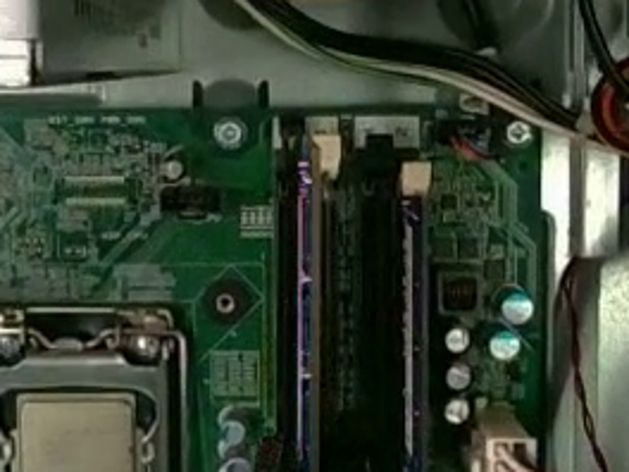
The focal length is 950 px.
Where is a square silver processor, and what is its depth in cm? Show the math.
Position in the image: (77, 439)
Endpoints: (15, 458), (139, 458)
Size in the image = 139 - 15 = 124 px
Real size ~ 3.1 cm
Depth = focal length * real size / size in the image = 950 * 3.1 / 124 = 23.8 cm
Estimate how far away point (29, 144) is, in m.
0.240
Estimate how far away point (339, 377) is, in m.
0.236
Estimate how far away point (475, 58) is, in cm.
23.4
